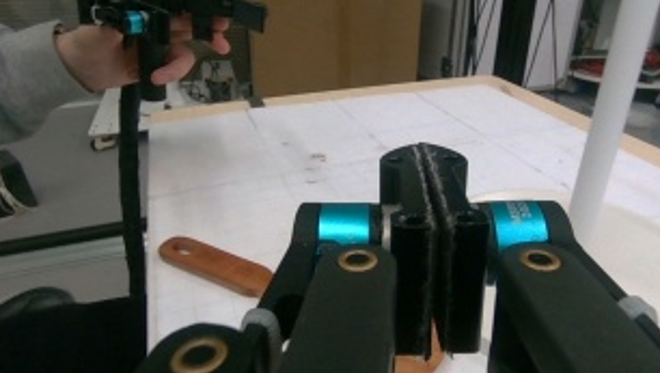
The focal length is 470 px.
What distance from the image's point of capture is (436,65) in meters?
2.391

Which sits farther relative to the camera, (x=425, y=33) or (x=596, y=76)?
(x=596, y=76)

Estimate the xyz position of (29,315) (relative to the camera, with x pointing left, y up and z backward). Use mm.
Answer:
(247, -107, -414)

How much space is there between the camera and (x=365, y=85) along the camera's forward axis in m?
2.110

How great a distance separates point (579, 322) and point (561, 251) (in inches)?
0.58

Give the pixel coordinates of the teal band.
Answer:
(516, 225)

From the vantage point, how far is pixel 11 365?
14.37 inches

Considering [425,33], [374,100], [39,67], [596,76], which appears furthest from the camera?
[596,76]

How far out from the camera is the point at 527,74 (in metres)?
1.542

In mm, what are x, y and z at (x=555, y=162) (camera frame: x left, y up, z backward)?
(-244, 26, -486)

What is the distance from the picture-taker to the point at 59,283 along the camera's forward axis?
1321 mm

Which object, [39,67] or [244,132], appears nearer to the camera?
[39,67]

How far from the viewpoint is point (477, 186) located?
1.465 ft

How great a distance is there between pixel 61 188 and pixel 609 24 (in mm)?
3088

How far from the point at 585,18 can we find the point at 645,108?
0.699m

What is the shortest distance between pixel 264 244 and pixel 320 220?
0.992 feet

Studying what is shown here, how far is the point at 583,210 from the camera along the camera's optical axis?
0.966 ft

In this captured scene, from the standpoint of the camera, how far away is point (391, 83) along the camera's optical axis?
2.134m
